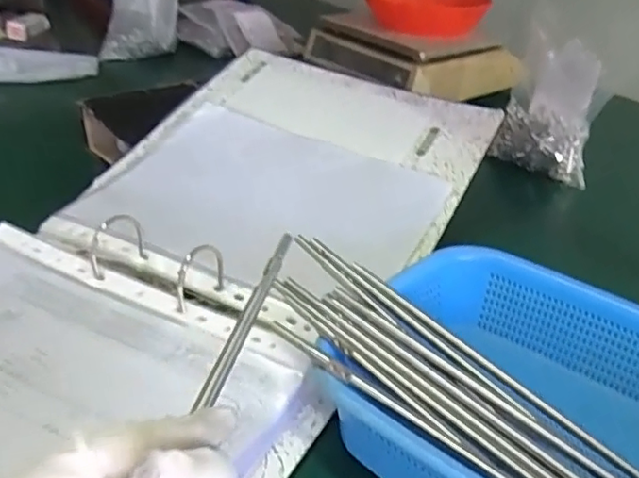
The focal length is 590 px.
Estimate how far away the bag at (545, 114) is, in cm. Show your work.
Opposite edges: (579, 40), (528, 170)
Physical size ≈ 18.6 cm
Size in pixels = √((579 − 528)² + (170 − 40)²) = 140 px
Distance = focal length × physical size ÷ size in pixels = 590 × 18.6 ÷ 140 = 78.4 cm
